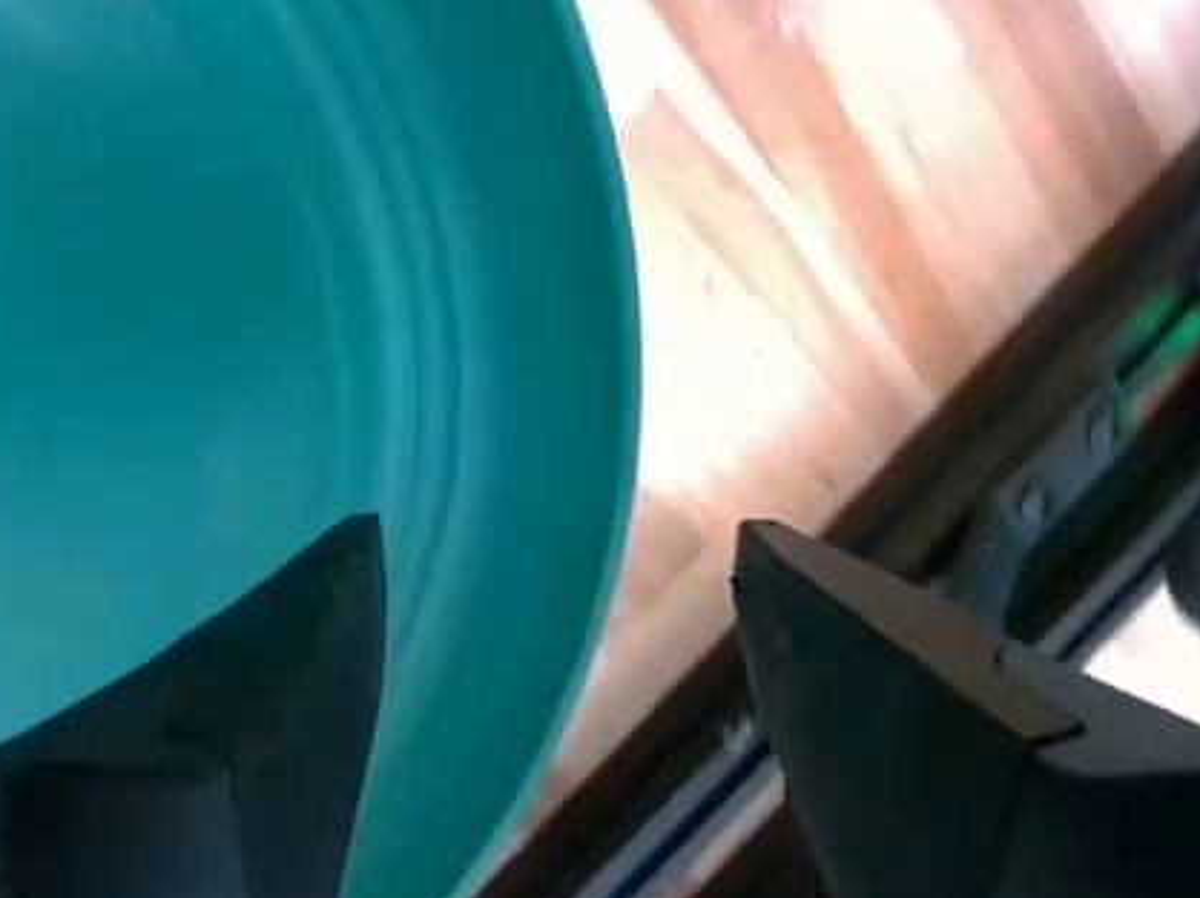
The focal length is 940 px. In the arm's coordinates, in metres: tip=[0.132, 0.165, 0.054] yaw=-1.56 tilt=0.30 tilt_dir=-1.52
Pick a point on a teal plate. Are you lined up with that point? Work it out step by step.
Teal plate: at (90, 239)
Where the gripper would land: (475, 442)
Gap right in the image ≈ -0.053 m
Gap up in the image ≈ 0.032 m
Image right, in the arm's axes = (cos(yaw), sin(yaw)) = (cos(-1.56), sin(-1.56)) = (0.011, -1.000)
Image up, in the arm's axes = (-sin(yaw), cos(yaw)) = (1.000, 0.011)
Move = gap right × image right + gap up × image up = -0.053 × (0.011, -1.000) + 0.032 × (1.000, 0.011) = (0.031, 0.053) m
Target = tip + move = (0.132, 0.165) + (0.031, 0.053) = (0.163, 0.218) m
Length of the move = √(0.031² + 0.053²) = 0.061 m
Lined up (within 0.02 m)? 0.061 ≥ 0.02, so no
